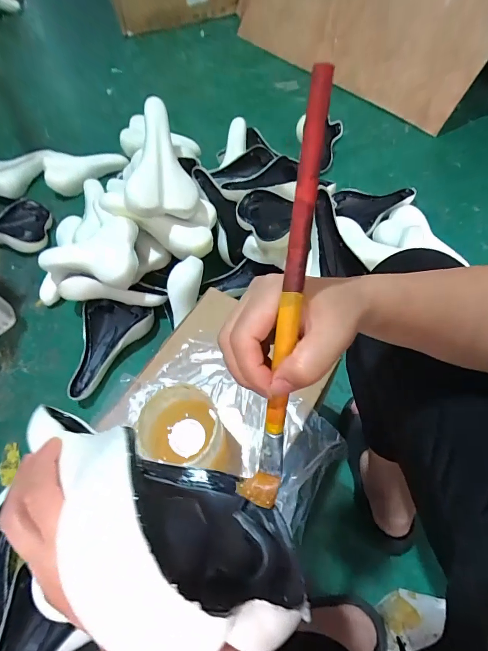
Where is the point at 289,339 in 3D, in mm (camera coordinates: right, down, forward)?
(29, 9, 228)

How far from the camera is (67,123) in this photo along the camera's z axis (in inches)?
52.18

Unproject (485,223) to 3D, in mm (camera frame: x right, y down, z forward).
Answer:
(683, -287, 1012)

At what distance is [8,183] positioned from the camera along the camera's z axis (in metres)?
1.055

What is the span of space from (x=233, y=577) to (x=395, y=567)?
0.540 metres

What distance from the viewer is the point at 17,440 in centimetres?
74.7

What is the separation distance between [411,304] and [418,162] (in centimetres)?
108.5

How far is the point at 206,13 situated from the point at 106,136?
74.0cm

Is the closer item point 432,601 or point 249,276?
point 432,601

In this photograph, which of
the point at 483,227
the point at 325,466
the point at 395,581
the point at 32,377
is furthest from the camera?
the point at 483,227

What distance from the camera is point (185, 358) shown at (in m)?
0.538

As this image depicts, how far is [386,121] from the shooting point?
1278mm

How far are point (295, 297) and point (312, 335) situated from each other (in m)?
0.026

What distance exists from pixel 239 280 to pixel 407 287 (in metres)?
0.625

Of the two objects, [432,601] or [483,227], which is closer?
[432,601]

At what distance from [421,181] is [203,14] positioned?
116.7cm

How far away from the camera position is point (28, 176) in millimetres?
1060

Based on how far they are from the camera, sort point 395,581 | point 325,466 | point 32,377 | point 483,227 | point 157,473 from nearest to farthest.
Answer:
point 157,473 < point 325,466 < point 395,581 < point 32,377 < point 483,227

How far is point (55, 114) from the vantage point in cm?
135.5

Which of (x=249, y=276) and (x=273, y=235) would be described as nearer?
(x=273, y=235)

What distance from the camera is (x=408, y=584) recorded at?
1.892 feet

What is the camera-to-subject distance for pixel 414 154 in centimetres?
115.4

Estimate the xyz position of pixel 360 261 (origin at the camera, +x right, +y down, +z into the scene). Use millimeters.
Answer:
(250, -137, 768)
